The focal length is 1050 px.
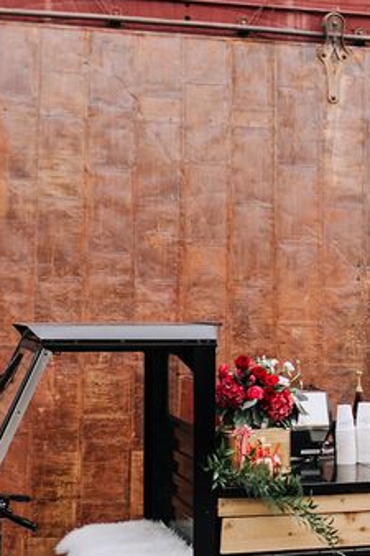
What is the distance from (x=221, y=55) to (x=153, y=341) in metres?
2.80

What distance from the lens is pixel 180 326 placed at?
15.3ft

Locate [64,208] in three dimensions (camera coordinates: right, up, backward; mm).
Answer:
(-730, 425, -6402)

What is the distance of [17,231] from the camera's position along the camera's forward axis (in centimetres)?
634

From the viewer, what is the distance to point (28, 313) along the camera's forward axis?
6.30 metres

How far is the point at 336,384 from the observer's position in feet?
21.6

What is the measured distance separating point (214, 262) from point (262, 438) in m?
2.22

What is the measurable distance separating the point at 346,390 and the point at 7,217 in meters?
2.36

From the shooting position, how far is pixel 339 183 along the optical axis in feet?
22.0

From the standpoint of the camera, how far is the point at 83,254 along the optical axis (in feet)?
21.0

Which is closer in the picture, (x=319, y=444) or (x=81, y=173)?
(x=319, y=444)

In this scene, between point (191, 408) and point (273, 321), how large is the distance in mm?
2110

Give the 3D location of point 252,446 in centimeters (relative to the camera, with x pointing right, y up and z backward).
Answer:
(29, -72, -445)

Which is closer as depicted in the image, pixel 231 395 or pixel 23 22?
pixel 231 395

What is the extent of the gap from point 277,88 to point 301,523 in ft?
10.4

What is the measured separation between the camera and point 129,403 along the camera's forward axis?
21.0 ft

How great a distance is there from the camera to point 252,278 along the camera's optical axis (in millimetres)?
6580

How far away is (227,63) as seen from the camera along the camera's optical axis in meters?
6.65

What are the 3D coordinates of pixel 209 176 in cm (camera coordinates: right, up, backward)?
(16, 63, -658)

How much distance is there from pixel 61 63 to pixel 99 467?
2472 millimetres

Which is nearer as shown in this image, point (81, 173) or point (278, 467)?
point (278, 467)
